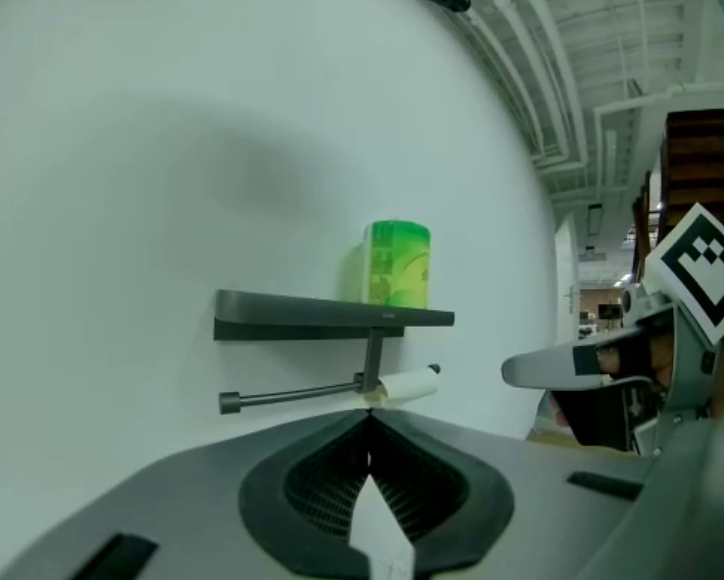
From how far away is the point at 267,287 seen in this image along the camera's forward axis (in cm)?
23.2

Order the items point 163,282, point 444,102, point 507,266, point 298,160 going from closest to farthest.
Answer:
1. point 163,282
2. point 298,160
3. point 444,102
4. point 507,266

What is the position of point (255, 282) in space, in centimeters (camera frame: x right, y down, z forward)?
(-11.2, -0.8, 22.4)

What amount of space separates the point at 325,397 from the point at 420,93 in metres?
0.672

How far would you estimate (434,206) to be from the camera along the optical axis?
0.435 metres

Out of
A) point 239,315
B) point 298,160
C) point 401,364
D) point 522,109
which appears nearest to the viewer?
point 239,315

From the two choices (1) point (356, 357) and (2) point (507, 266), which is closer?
(1) point (356, 357)

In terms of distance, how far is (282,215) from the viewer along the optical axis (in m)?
0.243

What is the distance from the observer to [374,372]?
0.222m

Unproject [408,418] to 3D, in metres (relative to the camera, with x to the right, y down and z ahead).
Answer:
(0.020, 0.056, 0.088)

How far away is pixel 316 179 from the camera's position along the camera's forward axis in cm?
27.0

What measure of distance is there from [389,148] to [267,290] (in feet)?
1.035

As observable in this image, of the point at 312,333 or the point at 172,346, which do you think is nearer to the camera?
the point at 172,346

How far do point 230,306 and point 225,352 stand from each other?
103 millimetres

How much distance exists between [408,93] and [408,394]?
23.31 inches

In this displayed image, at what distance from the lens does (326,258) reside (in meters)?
0.280

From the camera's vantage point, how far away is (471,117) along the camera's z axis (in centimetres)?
65.1

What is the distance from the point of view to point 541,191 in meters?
1.791

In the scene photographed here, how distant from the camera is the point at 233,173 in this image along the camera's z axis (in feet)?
0.676

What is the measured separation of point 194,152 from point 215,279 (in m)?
0.132

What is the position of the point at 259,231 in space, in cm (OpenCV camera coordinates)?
(-11.0, -6.3, 22.8)

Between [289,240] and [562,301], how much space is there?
10.350 ft

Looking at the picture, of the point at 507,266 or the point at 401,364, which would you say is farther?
the point at 507,266
